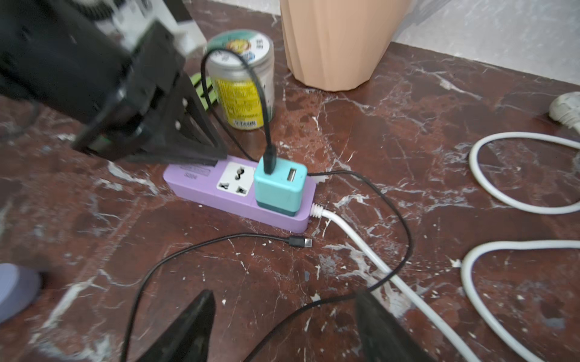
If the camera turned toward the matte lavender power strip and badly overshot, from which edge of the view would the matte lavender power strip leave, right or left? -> right
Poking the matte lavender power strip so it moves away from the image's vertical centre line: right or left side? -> right
